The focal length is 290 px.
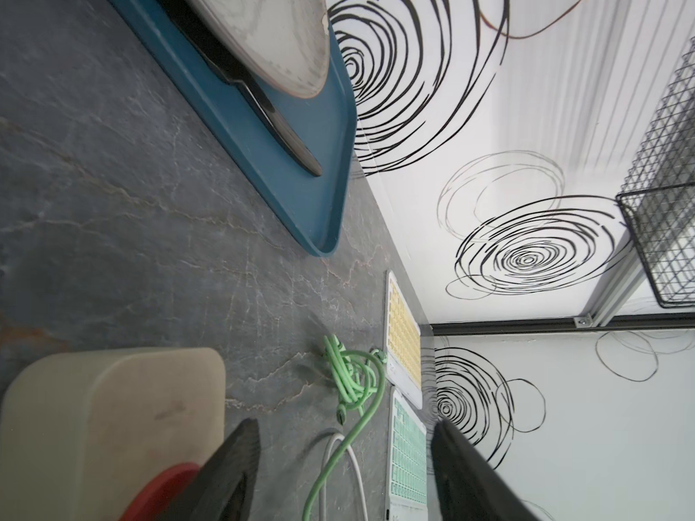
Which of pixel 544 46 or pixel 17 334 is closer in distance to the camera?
pixel 17 334

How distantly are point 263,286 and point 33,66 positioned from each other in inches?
4.64

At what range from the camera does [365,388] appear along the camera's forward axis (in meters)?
0.219

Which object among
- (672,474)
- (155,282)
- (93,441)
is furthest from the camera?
(672,474)

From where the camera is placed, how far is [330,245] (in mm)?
238

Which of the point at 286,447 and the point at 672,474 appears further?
the point at 672,474

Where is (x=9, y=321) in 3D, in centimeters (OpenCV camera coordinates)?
(-8.8, 1.5, 7.6)

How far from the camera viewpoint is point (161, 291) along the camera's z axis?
0.375 ft

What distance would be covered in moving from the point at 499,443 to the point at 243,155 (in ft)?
2.876

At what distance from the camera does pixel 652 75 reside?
0.317 metres

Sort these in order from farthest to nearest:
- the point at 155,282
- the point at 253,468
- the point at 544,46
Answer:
the point at 544,46 > the point at 155,282 > the point at 253,468

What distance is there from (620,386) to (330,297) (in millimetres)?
850

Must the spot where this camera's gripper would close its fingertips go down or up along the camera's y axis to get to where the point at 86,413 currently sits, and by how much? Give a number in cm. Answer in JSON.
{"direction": "up", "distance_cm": 1.9}

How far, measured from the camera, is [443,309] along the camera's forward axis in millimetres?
825

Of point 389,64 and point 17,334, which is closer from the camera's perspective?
point 17,334

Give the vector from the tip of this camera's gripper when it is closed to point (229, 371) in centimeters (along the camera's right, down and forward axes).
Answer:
(-5.8, -0.1, 4.6)

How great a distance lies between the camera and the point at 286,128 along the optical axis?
0.648ft

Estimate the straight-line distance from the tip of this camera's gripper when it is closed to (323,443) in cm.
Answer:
14.3

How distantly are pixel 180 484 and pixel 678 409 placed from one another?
1.004 metres

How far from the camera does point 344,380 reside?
0.646 feet

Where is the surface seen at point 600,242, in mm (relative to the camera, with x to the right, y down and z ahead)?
(472, -31, 542)

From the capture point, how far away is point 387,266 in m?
0.453

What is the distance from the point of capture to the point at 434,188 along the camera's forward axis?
1.549 feet

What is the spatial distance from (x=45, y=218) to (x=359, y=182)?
312mm

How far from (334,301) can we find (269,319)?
0.094 m

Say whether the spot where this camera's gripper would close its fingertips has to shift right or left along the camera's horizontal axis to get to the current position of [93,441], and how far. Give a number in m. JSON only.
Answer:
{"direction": "left", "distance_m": 0.058}

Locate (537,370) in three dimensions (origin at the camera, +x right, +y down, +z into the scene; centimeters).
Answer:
(51.1, 27.6, 77.7)
